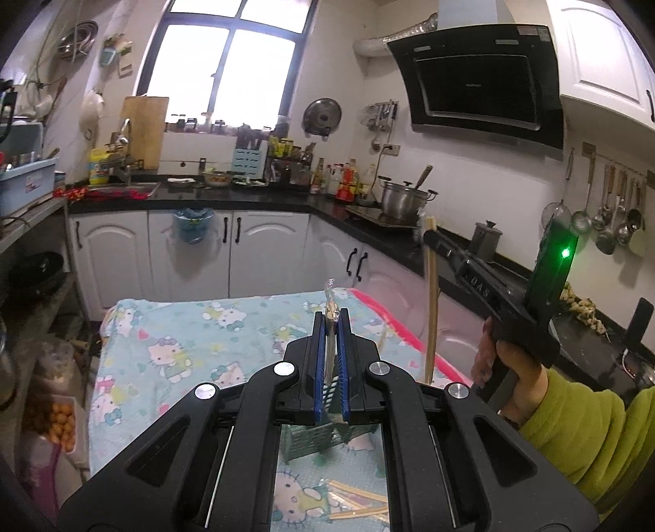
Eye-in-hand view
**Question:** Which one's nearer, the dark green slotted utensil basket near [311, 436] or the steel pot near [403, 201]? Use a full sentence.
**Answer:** Of the dark green slotted utensil basket near [311, 436] and the steel pot near [403, 201], the lower depth value goes to the dark green slotted utensil basket.

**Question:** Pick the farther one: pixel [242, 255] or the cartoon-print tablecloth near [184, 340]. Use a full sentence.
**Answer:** Looking at pixel [242, 255] and the cartoon-print tablecloth near [184, 340], the one further back is pixel [242, 255].

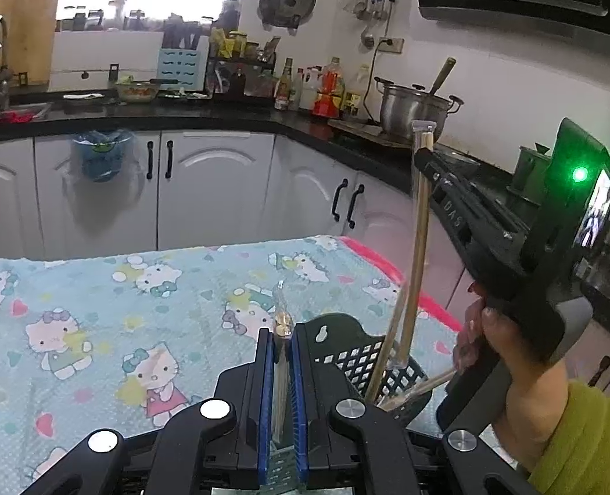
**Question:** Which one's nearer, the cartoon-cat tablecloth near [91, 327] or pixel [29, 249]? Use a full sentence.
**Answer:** Of the cartoon-cat tablecloth near [91, 327] and pixel [29, 249], the lower depth value goes to the cartoon-cat tablecloth near [91, 327].

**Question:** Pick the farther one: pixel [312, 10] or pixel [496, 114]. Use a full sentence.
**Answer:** Looking at pixel [312, 10] and pixel [496, 114], the one further back is pixel [312, 10].

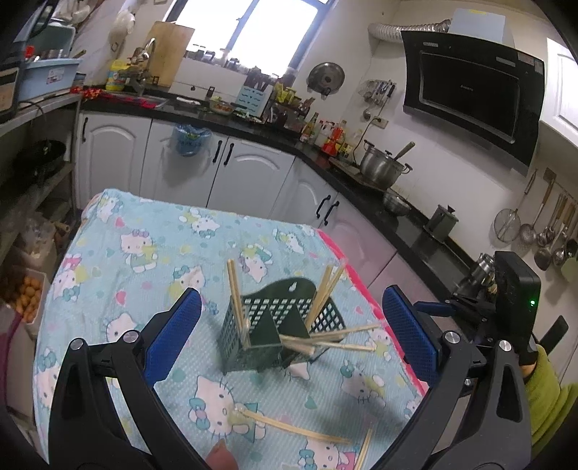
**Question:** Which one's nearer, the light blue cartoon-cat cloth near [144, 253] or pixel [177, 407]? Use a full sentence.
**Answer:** Of the light blue cartoon-cat cloth near [144, 253] and pixel [177, 407], the lower depth value goes to pixel [177, 407].

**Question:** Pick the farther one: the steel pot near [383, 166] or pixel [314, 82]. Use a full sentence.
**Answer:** Looking at the steel pot near [383, 166] and pixel [314, 82], the one further back is pixel [314, 82].

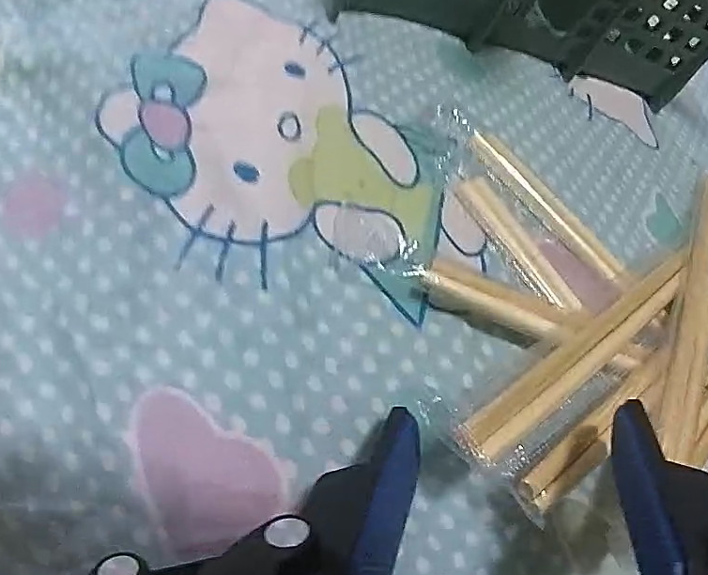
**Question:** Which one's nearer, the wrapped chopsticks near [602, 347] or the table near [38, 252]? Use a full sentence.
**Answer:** Of the wrapped chopsticks near [602, 347] and the table near [38, 252], the lower depth value goes to the table.

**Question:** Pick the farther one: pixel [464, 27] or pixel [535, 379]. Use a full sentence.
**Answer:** Looking at pixel [464, 27] and pixel [535, 379], the one further back is pixel [464, 27].

